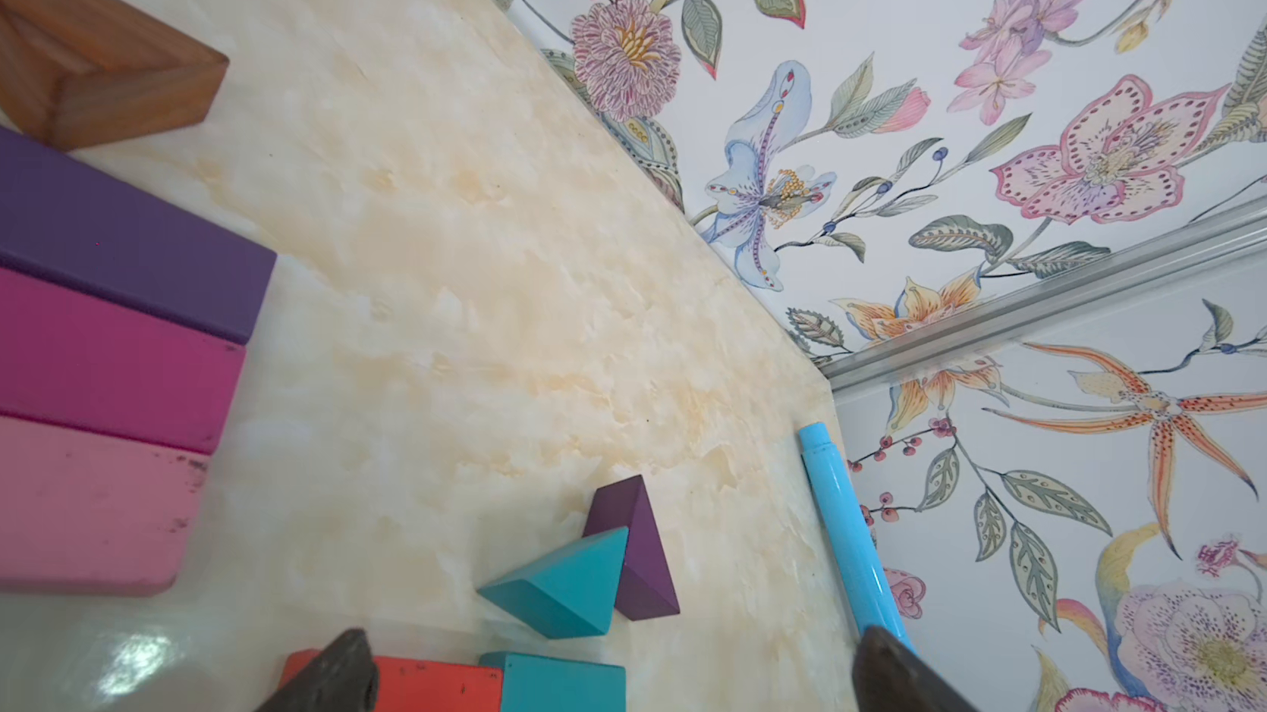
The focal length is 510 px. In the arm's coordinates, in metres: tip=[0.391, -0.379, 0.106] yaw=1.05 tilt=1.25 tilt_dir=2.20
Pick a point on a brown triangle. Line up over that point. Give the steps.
Brown triangle: at (90, 73)
Where the gripper would land: (391, 681)
Offset right in the picture ~ -0.113 m
Offset up in the picture ~ 0.110 m
Picture right, in the arm's axes = (cos(yaw), sin(yaw)) = (cos(1.05), sin(1.05)) = (0.498, 0.867)
Picture up, in the arm's axes = (-sin(yaw), cos(yaw)) = (-0.867, 0.498)
Move = offset right * picture right + offset up * picture up = -0.113 * (0.498, 0.867) + 0.110 * (-0.867, 0.498) = (-0.152, -0.043) m
New position = tip + move = (0.391, -0.379) + (-0.152, -0.043) = (0.239, -0.422) m
Length of the move = sqrt((-0.152)**2 + (-0.043)**2) = 0.158 m
Lined up already (within 0.02 m)? 0.158 >= 0.02, so no
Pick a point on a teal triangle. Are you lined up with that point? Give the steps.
Teal triangle: at (561, 591)
Where the gripper would land: (391, 681)
Offset right in the picture ~ 0.045 m
Offset up in the picture ~ 0.026 m
Picture right, in the arm's axes = (cos(yaw), sin(yaw)) = (cos(1.05), sin(1.05)) = (0.498, 0.867)
Picture up, in the arm's axes = (-sin(yaw), cos(yaw)) = (-0.867, 0.498)
Move = offset right * picture right + offset up * picture up = 0.045 * (0.498, 0.867) + 0.026 * (-0.867, 0.498) = (0.000, 0.052) m
New position = tip + move = (0.391, -0.379) + (0.000, 0.052) = (0.391, -0.327) m
Length of the move = sqrt(0.000**2 + 0.052**2) = 0.052 m
Lined up (within 0.02 m)? 0.052 >= 0.02, so no
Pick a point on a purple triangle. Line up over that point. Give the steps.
Purple triangle: at (621, 503)
Where the gripper would land: (391, 681)
Offset right in the picture ~ 0.087 m
Offset up in the picture ~ 0.068 m
Picture right, in the arm's axes = (cos(yaw), sin(yaw)) = (cos(1.05), sin(1.05)) = (0.498, 0.867)
Picture up, in the arm's axes = (-sin(yaw), cos(yaw)) = (-0.867, 0.498)
Move = offset right * picture right + offset up * picture up = 0.087 * (0.498, 0.867) + 0.068 * (-0.867, 0.498) = (-0.016, 0.109) m
New position = tip + move = (0.391, -0.379) + (-0.016, 0.109) = (0.375, -0.270) m
Length of the move = sqrt((-0.016)**2 + 0.109**2) = 0.110 m
Lined up already (within 0.02 m)? 0.110 >= 0.02, so no
